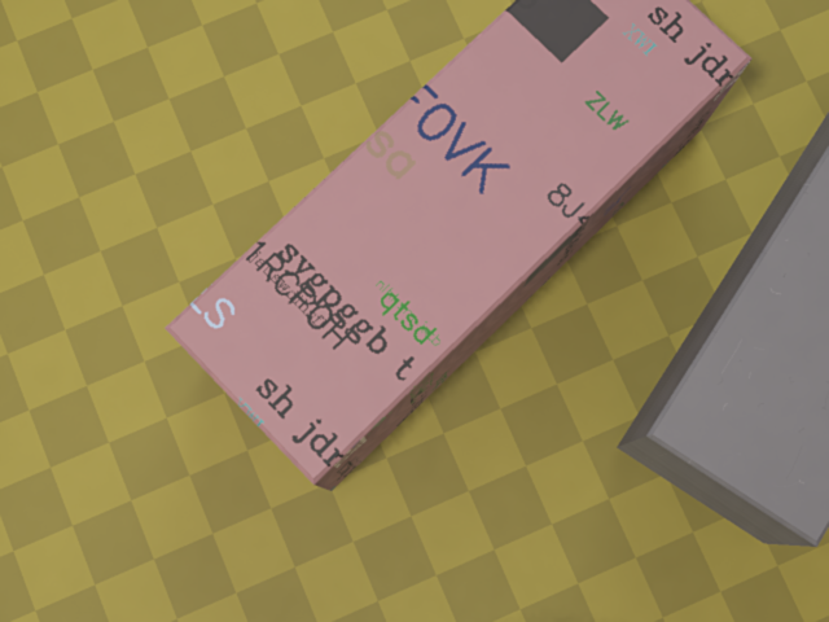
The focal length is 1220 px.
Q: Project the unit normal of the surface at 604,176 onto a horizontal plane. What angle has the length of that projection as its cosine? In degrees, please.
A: 90°
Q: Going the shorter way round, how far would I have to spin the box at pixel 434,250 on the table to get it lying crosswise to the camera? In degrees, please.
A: 44°
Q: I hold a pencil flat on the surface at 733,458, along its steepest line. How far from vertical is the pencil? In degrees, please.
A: 90°
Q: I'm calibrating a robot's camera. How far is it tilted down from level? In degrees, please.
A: 80°
